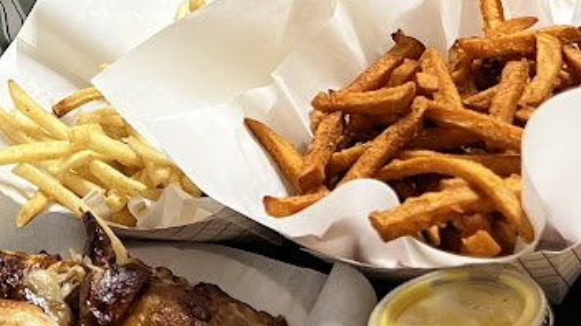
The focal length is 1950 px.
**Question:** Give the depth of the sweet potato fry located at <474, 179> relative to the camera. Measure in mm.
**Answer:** 771

